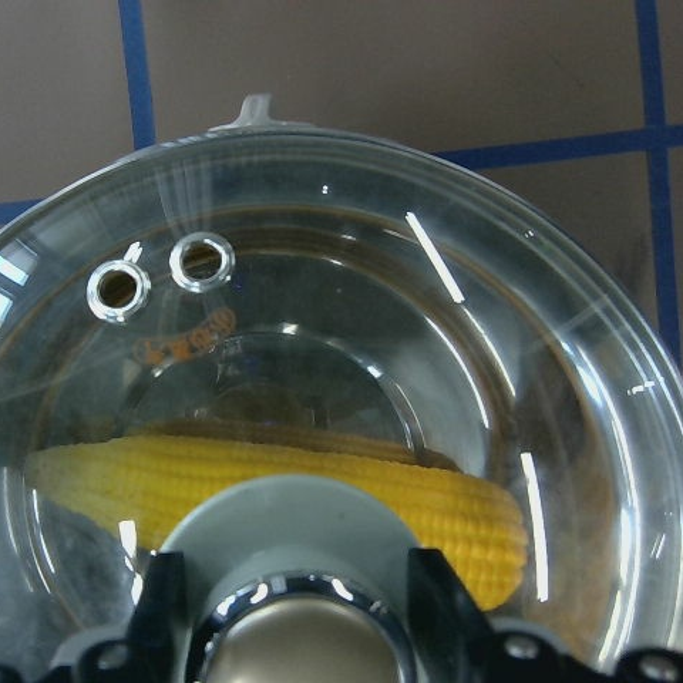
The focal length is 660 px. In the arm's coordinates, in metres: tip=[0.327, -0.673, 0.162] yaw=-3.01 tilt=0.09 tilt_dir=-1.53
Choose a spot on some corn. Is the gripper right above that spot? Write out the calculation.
Corn: at (148, 480)
Going straight down, the gripper lands at: (295, 584)
Error right in the image ≈ -0.046 m
Error up in the image ≈ 0.011 m
Image right, in the arm's axes = (cos(yaw), sin(yaw)) = (cos(-3.01), sin(-3.01)) = (-0.991, -0.131)
Image up, in the arm's axes = (-sin(yaw), cos(yaw)) = (0.131, -0.991)
Move = error right · image right + error up · image up = -0.046 · (-0.991, -0.131) + 0.011 · (0.131, -0.991) = (0.047, -0.005) m
New position = tip + move = (0.327, -0.673) + (0.047, -0.005) = (0.374, -0.678) m
Distance to move = √(0.047² + (-0.005)²) = 0.047 m
Lined up (within 0.02 m)? 0.047 ≥ 0.02, so no
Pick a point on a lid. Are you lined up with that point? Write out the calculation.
Lid: at (143, 340)
Going straight down, the gripper lands at: (295, 584)
Error right in the image ≈ -0.048 m
Error up in the image ≈ 0.060 m
Image right, in the arm's axes = (cos(yaw), sin(yaw)) = (cos(-3.01), sin(-3.01)) = (-0.991, -0.131)
Image up, in the arm's axes = (-sin(yaw), cos(yaw)) = (0.131, -0.991)
Move = error right · image right + error up · image up = -0.048 · (-0.991, -0.131) + 0.060 · (0.131, -0.991) = (0.055, -0.053) m
New position = tip + move = (0.327, -0.673) + (0.055, -0.053) = (0.382, -0.726) m
Distance to move = √(0.055² + (-0.053)²) = 0.076 m
Lined up (within 0.02 m)? 0.076 ≥ 0.02, so no
